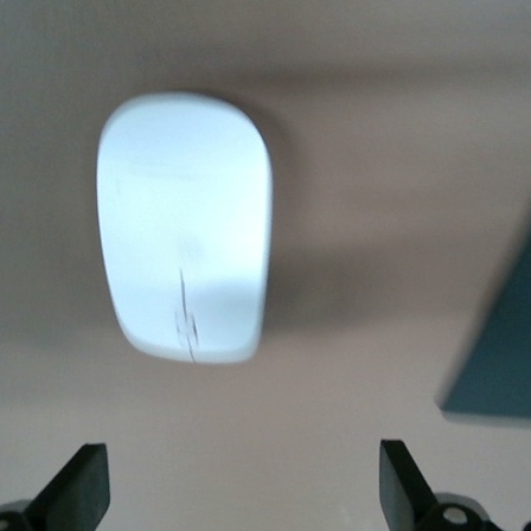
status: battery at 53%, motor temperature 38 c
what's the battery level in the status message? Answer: the battery is at 53%.
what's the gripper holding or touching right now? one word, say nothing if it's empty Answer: nothing
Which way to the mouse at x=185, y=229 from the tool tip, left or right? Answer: left
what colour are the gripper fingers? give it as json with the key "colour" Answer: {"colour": "black"}
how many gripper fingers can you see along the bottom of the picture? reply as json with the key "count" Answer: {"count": 2}
